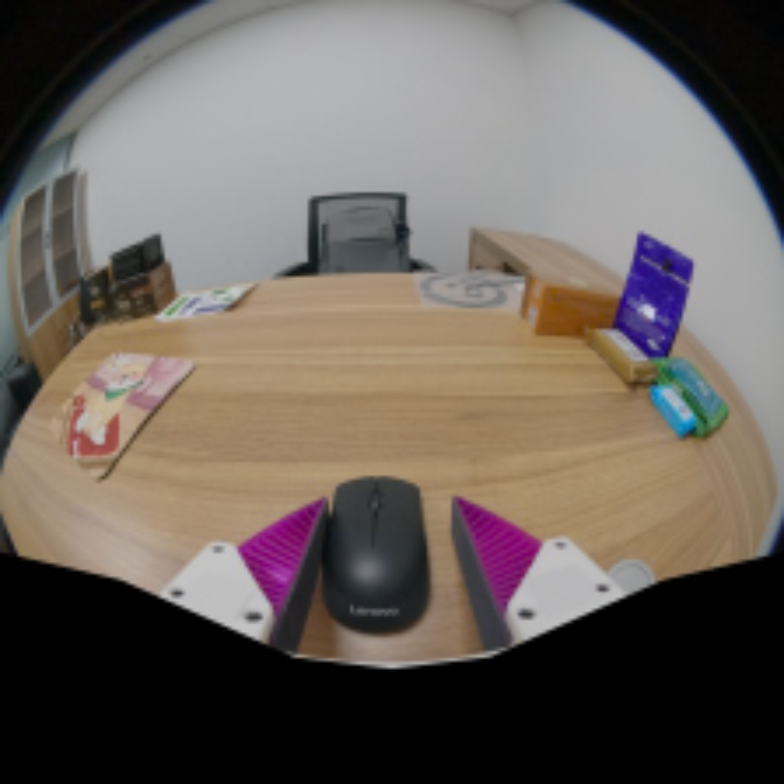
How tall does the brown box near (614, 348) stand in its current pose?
It's 0.031m tall.
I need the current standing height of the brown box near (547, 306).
It stands 0.075m high.
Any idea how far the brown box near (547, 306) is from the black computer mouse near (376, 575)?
About 0.394m.
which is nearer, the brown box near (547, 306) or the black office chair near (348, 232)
The brown box is closest.
